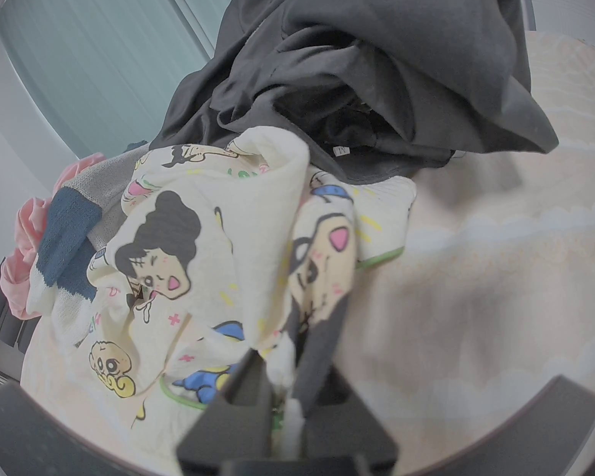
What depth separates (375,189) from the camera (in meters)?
0.104

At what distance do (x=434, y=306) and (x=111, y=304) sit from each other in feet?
0.701

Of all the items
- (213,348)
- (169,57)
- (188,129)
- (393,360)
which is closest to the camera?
(393,360)

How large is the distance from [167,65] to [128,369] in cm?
143.1

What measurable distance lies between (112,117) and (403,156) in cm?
183.5

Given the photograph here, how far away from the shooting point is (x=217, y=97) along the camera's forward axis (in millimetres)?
118

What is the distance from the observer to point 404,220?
9.7 cm

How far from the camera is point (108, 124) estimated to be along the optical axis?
95.6cm

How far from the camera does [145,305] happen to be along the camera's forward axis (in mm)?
124

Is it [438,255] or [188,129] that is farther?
[188,129]

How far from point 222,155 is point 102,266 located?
13.9 centimetres

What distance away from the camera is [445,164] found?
0.367 feet

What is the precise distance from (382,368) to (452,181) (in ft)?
0.365

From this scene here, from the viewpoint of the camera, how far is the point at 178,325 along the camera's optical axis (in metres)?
0.108

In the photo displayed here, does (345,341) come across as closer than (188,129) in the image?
Yes

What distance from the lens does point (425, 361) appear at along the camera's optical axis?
6.2 centimetres

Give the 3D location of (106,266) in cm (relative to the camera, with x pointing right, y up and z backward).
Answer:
(-15.7, -2.6, -11.9)

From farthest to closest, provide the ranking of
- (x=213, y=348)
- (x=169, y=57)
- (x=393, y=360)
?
(x=169, y=57), (x=213, y=348), (x=393, y=360)

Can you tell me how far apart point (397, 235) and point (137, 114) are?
168.5cm

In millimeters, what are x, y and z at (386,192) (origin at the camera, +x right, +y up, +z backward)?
(50, 25, -103)

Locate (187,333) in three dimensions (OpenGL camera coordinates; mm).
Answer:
(-66, -60, -105)

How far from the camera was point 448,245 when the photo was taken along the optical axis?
0.277 ft

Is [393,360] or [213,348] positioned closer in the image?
[393,360]
